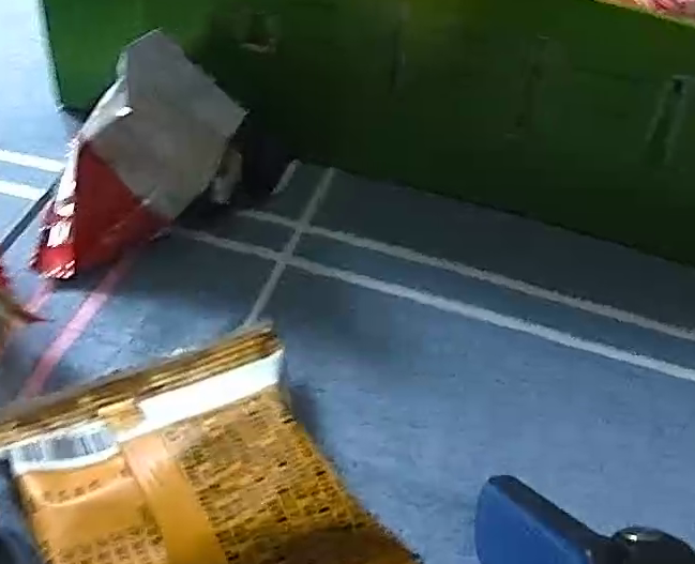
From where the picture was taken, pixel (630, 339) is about 0.19 m away.
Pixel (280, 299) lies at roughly 0.19 m from the camera.
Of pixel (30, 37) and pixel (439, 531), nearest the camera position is pixel (439, 531).
